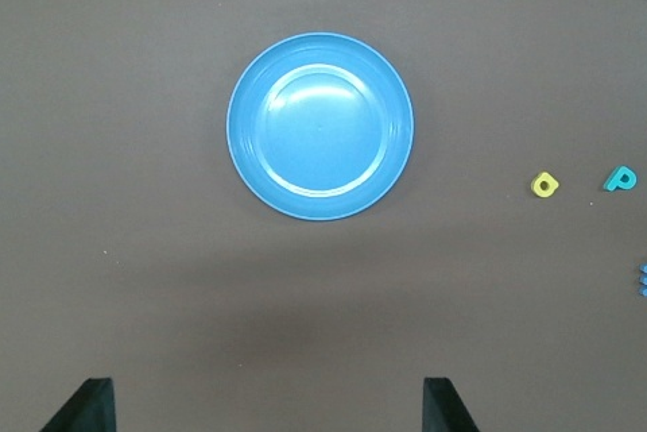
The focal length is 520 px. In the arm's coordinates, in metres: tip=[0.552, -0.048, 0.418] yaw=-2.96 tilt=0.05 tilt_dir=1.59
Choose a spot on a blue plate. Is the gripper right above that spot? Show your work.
Blue plate: pixel (318, 112)
Where the gripper would land: (297, 198)
Gap right in the picture ≈ 0.025 m
Gap up in the picture ≈ 0.092 m
Picture right, in the arm's axes = (cos(yaw), sin(yaw)) = (cos(-2.96), sin(-2.96)) = (-0.984, -0.181)
Picture up, in the arm's axes = (-sin(yaw), cos(yaw)) = (0.181, -0.984)
Move = gap right × picture right + gap up × picture up = 0.025 × (-0.984, -0.181) + 0.092 × (0.181, -0.984) = (-0.008, -0.095) m
Goal = tip + move = (0.552, -0.048) + (-0.008, -0.095) = (0.544, -0.143) m
Distance to move = √((-0.008)² + (-0.095)²) = 0.095 m
Lined up (within 0.02 m)? 0.095 ≥ 0.02, so no
